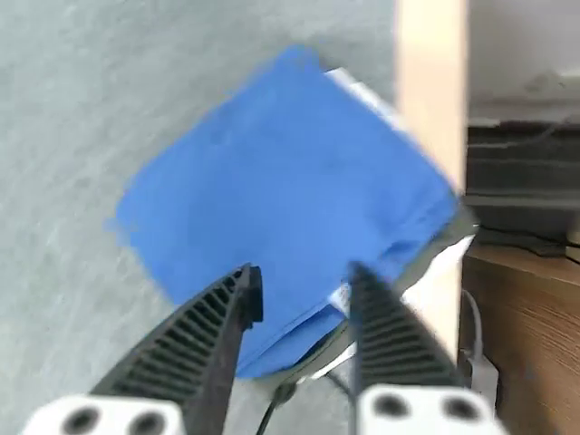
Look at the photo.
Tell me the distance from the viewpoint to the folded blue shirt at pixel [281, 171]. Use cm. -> 26.0 centimeters
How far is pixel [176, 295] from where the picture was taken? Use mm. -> 275 millimeters
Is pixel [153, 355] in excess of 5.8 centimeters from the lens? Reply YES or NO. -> YES
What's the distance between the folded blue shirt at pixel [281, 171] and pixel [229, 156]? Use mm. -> 37 millimeters
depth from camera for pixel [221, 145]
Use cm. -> 27.1 centimeters
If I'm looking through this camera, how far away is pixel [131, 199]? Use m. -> 0.296 meters
